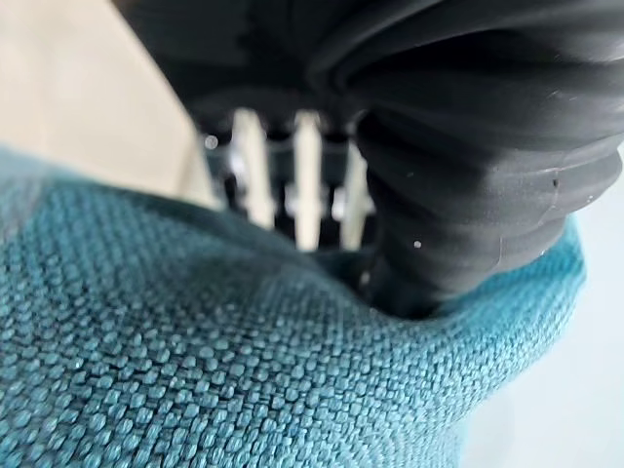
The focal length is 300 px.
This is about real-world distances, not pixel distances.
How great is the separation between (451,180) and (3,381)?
9.5 cm

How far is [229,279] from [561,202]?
3.18 inches

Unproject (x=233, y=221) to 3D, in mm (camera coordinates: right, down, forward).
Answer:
(-27, -10, 98)

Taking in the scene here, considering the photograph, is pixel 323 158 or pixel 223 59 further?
pixel 323 158

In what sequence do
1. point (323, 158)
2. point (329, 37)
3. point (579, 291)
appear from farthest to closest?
point (323, 158) → point (579, 291) → point (329, 37)

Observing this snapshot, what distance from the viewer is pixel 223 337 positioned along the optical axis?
6.9 cm

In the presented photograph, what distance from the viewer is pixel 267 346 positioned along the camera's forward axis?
0.225ft

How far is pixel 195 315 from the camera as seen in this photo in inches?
2.81

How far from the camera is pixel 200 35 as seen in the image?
0.232 feet

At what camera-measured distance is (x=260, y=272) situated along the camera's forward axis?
0.085 m

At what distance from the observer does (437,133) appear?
6.4 cm

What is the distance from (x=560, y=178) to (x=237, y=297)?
78mm

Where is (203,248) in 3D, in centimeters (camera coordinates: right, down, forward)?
(-3.3, -0.1, 8.7)

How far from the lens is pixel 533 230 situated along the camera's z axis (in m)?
0.074

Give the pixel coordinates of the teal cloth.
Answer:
(196, 342)

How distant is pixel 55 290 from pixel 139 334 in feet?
0.075

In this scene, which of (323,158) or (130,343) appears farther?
(323,158)

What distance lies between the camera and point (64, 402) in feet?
0.179
